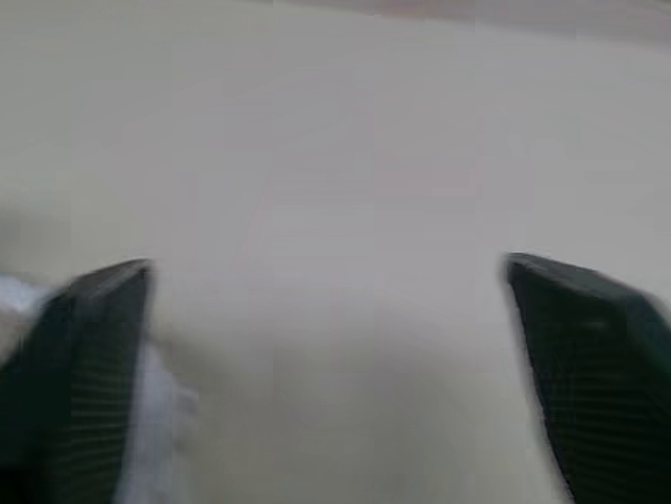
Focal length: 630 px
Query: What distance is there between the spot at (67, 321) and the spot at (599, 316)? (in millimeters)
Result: 65 millimeters
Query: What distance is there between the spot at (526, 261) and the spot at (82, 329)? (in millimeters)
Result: 69 millimeters
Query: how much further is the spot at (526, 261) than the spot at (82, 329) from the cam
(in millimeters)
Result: 34 millimeters
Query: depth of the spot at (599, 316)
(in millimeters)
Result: 81 millimeters
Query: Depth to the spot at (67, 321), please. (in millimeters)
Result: 72 millimeters
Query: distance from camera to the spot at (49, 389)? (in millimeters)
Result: 62 millimeters
